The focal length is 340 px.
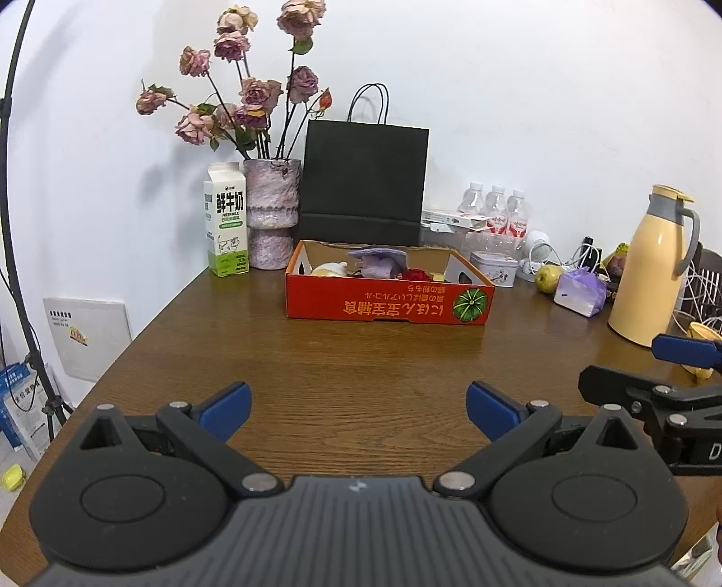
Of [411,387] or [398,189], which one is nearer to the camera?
[411,387]

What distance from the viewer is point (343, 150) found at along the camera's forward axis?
0.639 metres

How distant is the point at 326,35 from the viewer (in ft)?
2.029

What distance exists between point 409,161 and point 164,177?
0.611 m

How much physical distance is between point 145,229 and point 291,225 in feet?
1.461

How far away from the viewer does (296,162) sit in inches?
25.75

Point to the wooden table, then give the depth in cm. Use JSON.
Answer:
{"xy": [361, 361], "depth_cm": 41.9}

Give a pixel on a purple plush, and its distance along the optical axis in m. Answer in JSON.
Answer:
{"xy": [379, 262], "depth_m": 0.562}

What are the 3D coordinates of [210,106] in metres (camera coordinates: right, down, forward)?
(-0.301, -0.392, 0.549)

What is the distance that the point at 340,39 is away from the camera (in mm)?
625

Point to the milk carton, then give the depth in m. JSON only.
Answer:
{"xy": [227, 221], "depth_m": 0.629}

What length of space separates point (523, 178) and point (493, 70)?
0.985 ft

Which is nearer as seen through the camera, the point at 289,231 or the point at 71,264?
the point at 289,231

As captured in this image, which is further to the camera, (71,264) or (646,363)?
(71,264)

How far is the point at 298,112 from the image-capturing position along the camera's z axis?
69.5cm

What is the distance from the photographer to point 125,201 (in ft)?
2.403

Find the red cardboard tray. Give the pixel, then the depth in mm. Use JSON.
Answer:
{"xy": [384, 307], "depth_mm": 512}

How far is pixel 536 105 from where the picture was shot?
2.282 feet

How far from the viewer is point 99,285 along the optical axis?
0.815 m

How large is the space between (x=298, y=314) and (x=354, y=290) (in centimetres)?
9.2

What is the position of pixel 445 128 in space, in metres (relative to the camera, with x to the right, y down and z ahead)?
(0.209, -0.420, 0.725)
